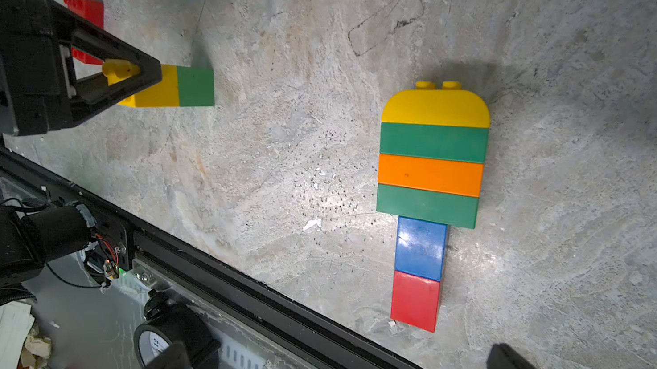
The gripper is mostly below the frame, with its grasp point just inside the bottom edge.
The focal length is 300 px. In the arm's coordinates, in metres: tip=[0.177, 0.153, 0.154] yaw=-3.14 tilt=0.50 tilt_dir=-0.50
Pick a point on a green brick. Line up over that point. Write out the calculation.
Green brick: pixel (446, 208)
Going straight down, the gripper lands at: (414, 233)
Error right in the picture ≈ 0.019 m
Error up in the picture ≈ 0.018 m
Picture right, in the arm's axes = (cos(yaw), sin(yaw)) = (cos(-3.14), sin(-3.14)) = (-1.000, -0.002)
Picture up, in the arm's axes = (-sin(yaw), cos(yaw)) = (0.002, -1.000)
Move = error right * picture right + error up * picture up = 0.019 * (-1.000, -0.002) + 0.018 * (0.002, -1.000) = (-0.019, -0.018) m
Goal = tip + move = (0.177, 0.153) + (-0.019, -0.018) = (0.158, 0.135) m
Length of the move = sqrt((-0.019)^2 + (-0.018)^2) = 0.026 m
Already lined up (within 0.02 m)? 0.026 >= 0.02, so no
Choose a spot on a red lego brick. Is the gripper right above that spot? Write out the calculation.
Red lego brick: pixel (413, 292)
Going straight down, the gripper lands at: (414, 233)
Error right in the picture ≈ 0.002 m
Error up in the picture ≈ -0.041 m
Picture right, in the arm's axes = (cos(yaw), sin(yaw)) = (cos(-3.14), sin(-3.14)) = (-1.000, -0.002)
Picture up, in the arm's axes = (-sin(yaw), cos(yaw)) = (0.002, -1.000)
Move = error right * picture right + error up * picture up = 0.002 * (-1.000, -0.002) + (-0.041) * (0.002, -1.000) = (-0.002, 0.041) m
Goal = tip + move = (0.177, 0.153) + (-0.002, 0.041) = (0.175, 0.194) m
Length of the move = sqrt((-0.002)^2 + 0.041^2) = 0.041 m
Lined up (within 0.02 m)? 0.041 >= 0.02, so no
